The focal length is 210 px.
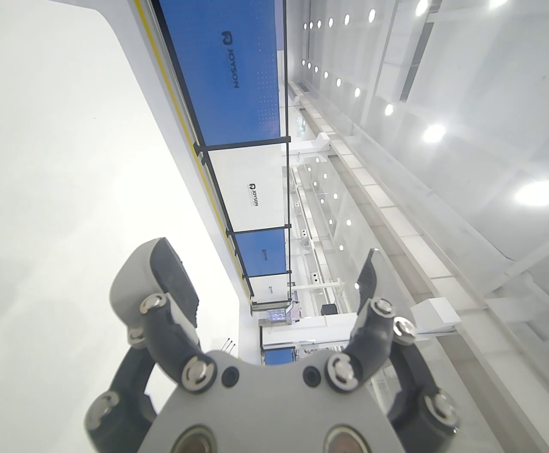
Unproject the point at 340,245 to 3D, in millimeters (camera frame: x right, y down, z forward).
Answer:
(2149, 224, 5844)

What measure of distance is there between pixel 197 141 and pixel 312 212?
5276mm

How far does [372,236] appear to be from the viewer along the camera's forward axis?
14.215ft

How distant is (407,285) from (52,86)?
4626 millimetres

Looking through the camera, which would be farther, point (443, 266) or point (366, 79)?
point (366, 79)

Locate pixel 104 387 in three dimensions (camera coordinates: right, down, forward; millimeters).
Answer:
(-195, 176, 221)

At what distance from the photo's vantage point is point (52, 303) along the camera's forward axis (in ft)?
0.586

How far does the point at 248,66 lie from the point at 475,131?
10.183ft

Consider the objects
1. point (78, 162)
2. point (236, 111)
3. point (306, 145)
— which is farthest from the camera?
point (306, 145)

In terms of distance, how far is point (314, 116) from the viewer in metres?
6.433

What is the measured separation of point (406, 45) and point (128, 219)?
5526mm

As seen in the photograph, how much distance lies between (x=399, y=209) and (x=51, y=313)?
4.625 m

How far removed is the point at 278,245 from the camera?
3.108 m

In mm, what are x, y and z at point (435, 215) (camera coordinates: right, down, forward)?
(2800, -385, 3239)

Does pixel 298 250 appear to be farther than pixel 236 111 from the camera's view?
Yes

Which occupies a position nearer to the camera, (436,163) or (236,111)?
(236,111)

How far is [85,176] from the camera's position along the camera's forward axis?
0.228 metres

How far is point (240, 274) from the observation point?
3727 mm

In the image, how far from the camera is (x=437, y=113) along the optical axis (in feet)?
10.059

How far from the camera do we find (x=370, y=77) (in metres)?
4.460

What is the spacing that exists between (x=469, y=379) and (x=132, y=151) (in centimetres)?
439.7

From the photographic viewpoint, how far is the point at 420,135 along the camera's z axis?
340.2 cm

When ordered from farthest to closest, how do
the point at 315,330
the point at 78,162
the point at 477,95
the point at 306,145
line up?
1. the point at 306,145
2. the point at 315,330
3. the point at 477,95
4. the point at 78,162
